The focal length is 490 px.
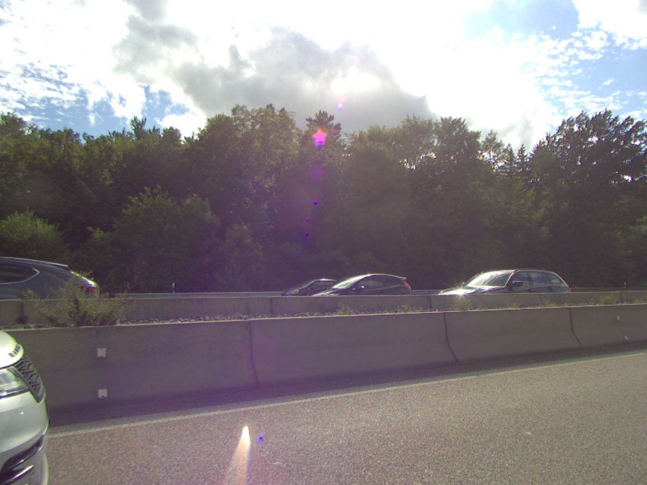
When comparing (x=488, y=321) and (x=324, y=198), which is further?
(x=324, y=198)

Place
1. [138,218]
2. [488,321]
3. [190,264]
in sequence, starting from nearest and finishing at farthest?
[488,321]
[138,218]
[190,264]

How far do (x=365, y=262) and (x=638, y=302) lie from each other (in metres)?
32.0

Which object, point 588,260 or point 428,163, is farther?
point 588,260

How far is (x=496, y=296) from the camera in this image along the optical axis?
432 inches

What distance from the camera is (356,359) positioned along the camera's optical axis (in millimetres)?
6940

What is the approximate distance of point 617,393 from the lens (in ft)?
20.3

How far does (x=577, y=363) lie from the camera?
805 cm

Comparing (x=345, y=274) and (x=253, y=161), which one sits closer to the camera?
(x=345, y=274)

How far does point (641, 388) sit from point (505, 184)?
6917cm

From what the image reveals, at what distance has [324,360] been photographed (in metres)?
6.63

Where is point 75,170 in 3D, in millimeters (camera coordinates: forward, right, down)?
(37709, -19325, -5376)

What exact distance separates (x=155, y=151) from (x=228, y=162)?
6.83m

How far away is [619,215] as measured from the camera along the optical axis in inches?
2774

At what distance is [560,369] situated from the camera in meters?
7.51

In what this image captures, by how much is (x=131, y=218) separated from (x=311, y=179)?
72.8ft

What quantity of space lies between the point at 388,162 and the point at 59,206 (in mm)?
32304

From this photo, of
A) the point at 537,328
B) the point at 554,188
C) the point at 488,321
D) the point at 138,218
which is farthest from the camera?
the point at 554,188

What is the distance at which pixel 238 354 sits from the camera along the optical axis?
6126mm

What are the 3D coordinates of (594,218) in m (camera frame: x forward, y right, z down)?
(78.28, 41.37, -3.48)

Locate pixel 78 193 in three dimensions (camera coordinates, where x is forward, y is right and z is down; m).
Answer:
(36.95, -18.74, -3.61)

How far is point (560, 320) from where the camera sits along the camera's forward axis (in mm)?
9961

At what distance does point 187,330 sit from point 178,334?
113mm
